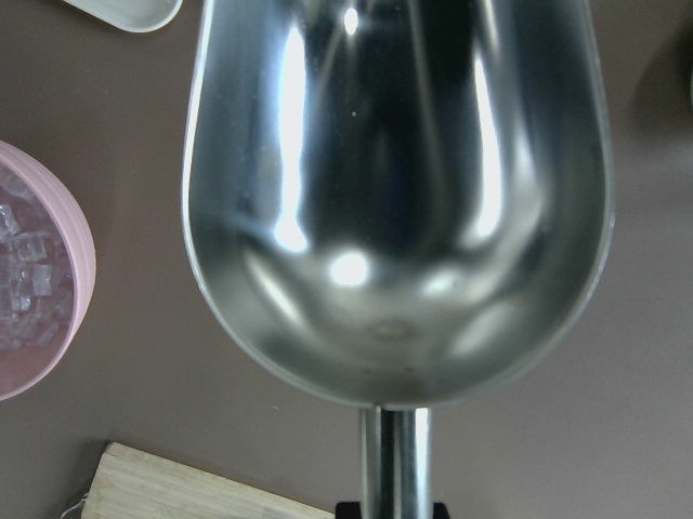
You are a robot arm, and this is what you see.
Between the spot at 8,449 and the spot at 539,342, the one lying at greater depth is the spot at 8,449.
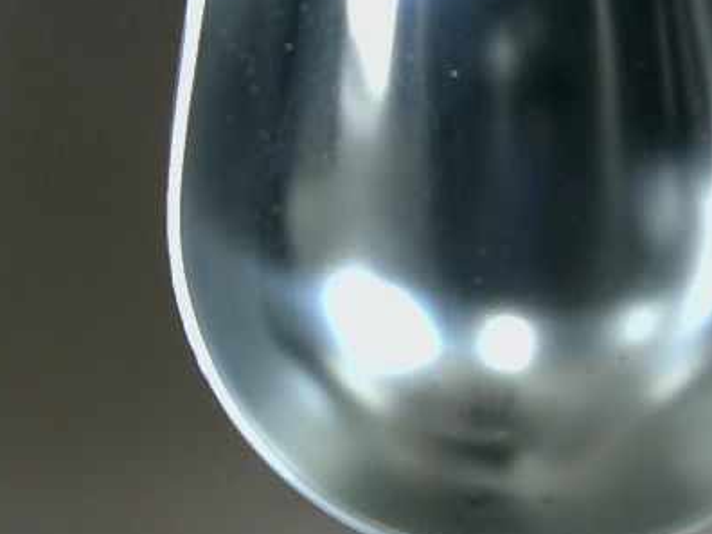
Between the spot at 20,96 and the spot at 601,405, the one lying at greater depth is the spot at 20,96.
